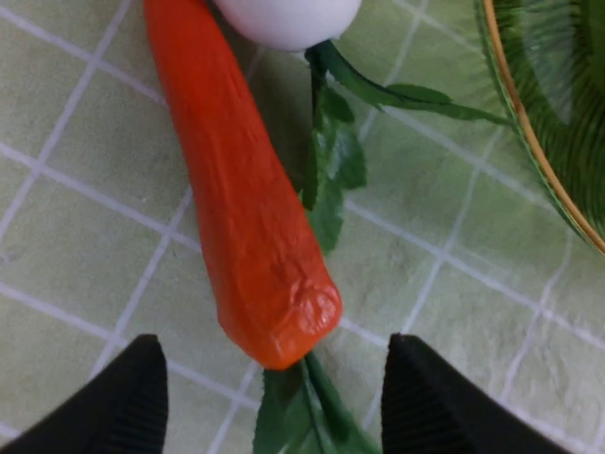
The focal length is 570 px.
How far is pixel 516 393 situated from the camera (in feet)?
0.752

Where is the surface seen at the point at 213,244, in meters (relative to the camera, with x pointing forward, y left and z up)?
(0.172, 0.027, -0.005)

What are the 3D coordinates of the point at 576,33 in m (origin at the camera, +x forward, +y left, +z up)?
(0.244, -0.113, 0.080)

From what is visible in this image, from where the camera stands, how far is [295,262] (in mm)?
170

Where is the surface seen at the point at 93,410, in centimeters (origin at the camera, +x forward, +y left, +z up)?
(8.2, 3.1, -2.7)

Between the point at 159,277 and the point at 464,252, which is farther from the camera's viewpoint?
the point at 464,252

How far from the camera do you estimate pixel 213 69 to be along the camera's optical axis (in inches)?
7.00

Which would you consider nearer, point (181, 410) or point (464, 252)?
point (181, 410)

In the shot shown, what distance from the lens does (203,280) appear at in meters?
0.195

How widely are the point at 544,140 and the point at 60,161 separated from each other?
0.603 ft

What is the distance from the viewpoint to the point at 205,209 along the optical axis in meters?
0.175

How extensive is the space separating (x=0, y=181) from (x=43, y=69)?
0.039 meters

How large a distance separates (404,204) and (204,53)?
9.3 centimetres

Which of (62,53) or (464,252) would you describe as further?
(464,252)

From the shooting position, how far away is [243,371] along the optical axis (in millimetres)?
198

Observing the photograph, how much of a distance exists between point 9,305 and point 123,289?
36 mm

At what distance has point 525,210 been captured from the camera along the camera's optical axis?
23.4 cm

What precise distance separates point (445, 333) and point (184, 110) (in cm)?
12.8

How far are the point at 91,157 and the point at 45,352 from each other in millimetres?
66

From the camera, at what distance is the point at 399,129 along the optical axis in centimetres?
22.0

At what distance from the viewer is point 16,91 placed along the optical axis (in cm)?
18.1
